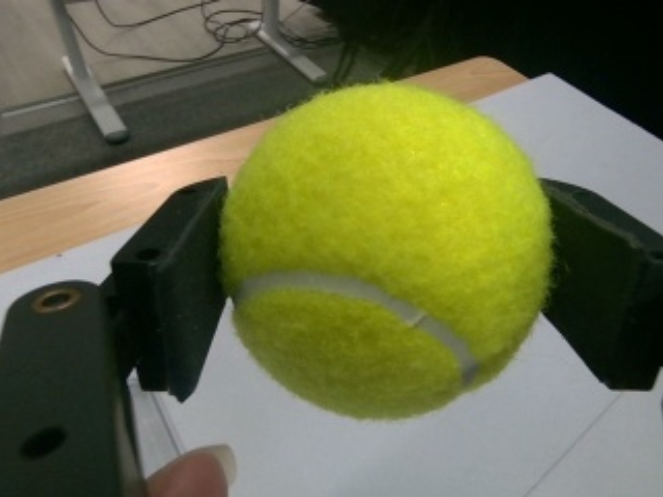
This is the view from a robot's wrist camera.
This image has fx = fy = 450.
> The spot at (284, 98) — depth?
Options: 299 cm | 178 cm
178 cm
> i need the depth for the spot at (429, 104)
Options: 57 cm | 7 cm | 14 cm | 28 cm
7 cm
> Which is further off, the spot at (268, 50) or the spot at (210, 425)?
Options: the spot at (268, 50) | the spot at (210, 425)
the spot at (268, 50)
